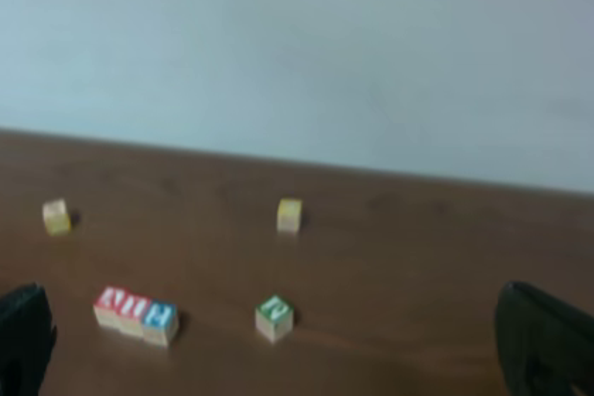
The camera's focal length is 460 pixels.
Width-wise, the block located at column 160, row 320 comes in at 39 mm.
The width of the green-bordered cube located at column 273, row 313 is 42 mm.
The block located at column 160, row 320 and the green-bordered cube located at column 273, row 313 are 120 mm apart.
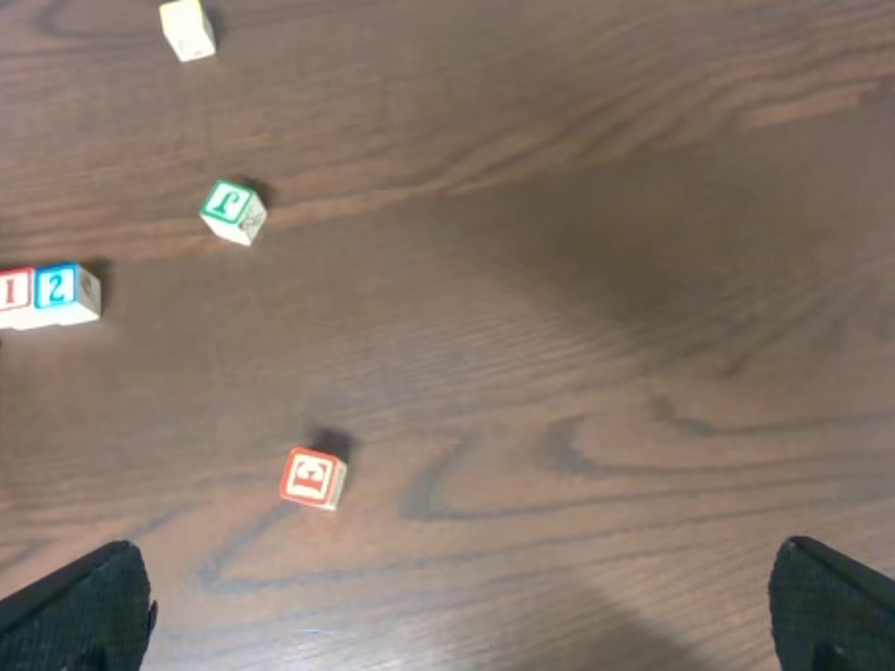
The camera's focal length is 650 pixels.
The block located at column 313, row 476 and the green-bordered cube located at column 234, row 214 are 189 mm apart.
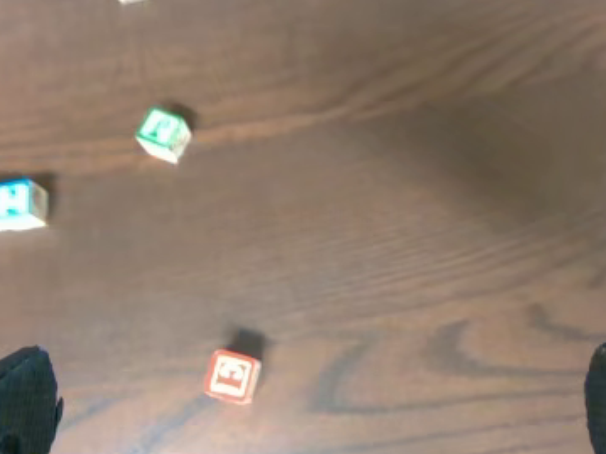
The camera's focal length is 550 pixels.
The green-bordered cube located at column 162, row 135 and the block located at column 235, row 367 are 187 mm apart.
